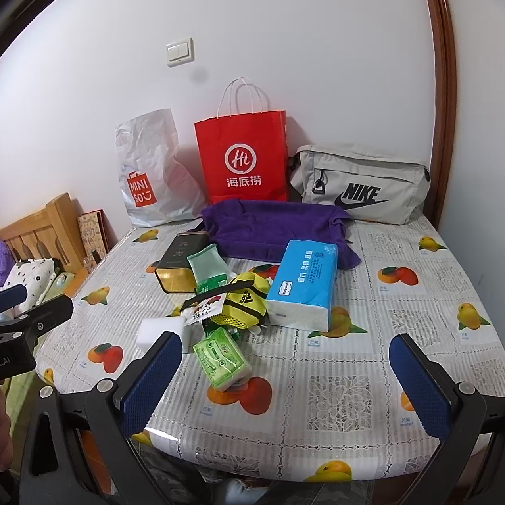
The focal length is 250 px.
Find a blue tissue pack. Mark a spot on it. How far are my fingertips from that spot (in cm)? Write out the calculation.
Where the fingertips would meet: at (287, 331), depth ≈ 12.9 cm
Blue tissue pack: at (301, 290), depth ≈ 33.8 cm
Ahead = object depth - fingertip depth = 33.8 - 12.9 = 20.9 cm
Right of the fingertips ≈ 2.1 cm
Down from the fingertips ≈ 0.1 cm
Straight-line distance = sqrt(ahead^2 + right^2 + down^2) = sqrt(20.9^2 + 2.1^2 + 0.1^2) = 21.0 cm
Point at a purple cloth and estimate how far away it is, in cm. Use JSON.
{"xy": [246, 229], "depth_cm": 58.8}
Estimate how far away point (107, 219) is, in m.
0.828
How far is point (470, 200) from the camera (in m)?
0.537
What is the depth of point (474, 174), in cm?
49.7
